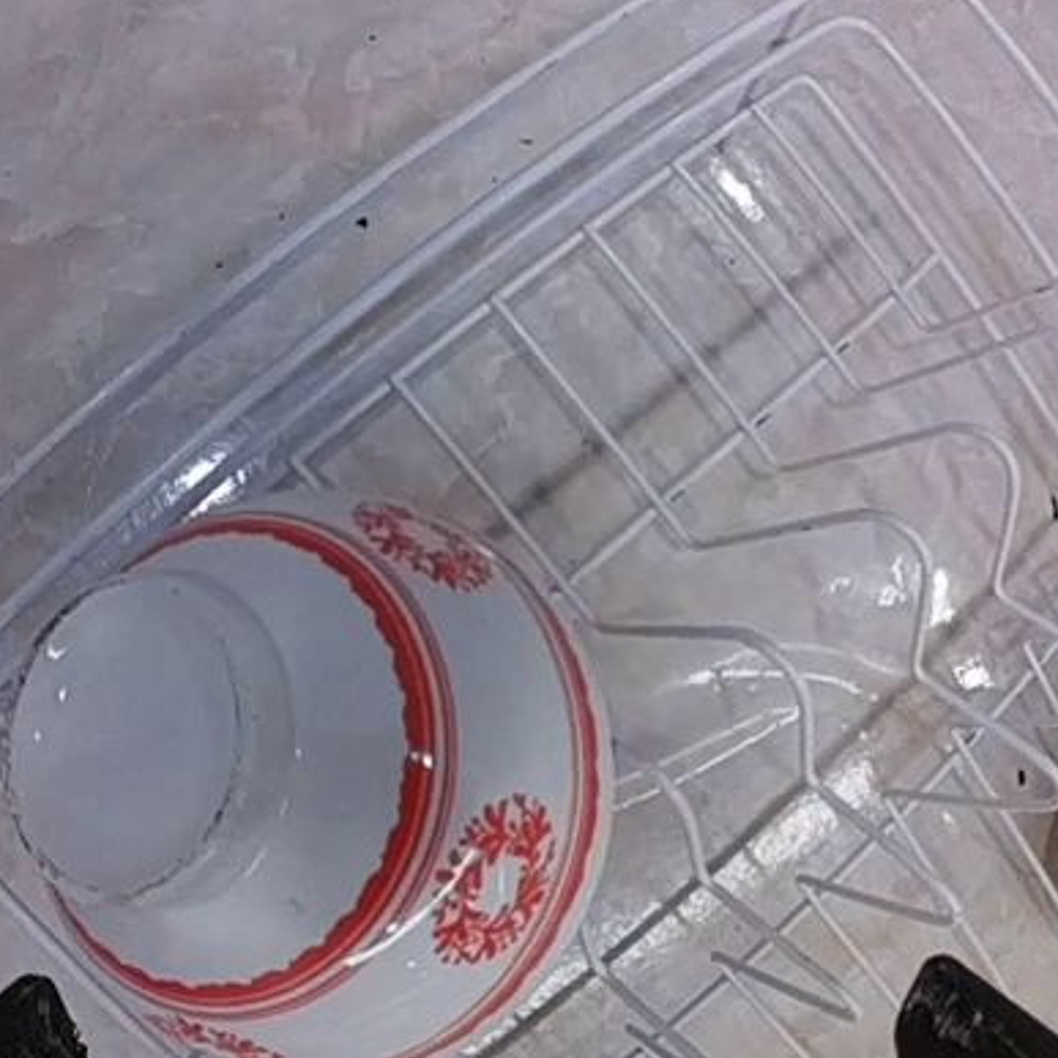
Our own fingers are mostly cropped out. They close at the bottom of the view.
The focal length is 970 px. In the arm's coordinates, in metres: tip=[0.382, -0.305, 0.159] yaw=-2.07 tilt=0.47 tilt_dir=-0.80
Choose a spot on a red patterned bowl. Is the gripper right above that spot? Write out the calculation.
Red patterned bowl: at (310, 744)
Going straight down, the gripper lands at: (446, 912)
Gap right in the image ≈ -0.018 m
Gap up in the image ≈ 0.025 m
Image right, in the arm's axes = (cos(yaw), sin(yaw)) = (cos(-2.07), sin(-2.07)) = (-0.479, -0.878)
Image up, in the arm's axes = (-sin(yaw), cos(yaw)) = (0.878, -0.479)
Move = gap right × image right + gap up × image up = -0.018 × (-0.479, -0.878) + 0.025 × (0.878, -0.479) = (0.031, 0.004) m
Goal = tip + move = (0.382, -0.305) + (0.031, 0.004) = (0.413, -0.301) m
Length of the move = √(0.031² + 0.004²) = 0.031 m
Lined up (within 0.02 m)? 0.031 ≥ 0.02, so no
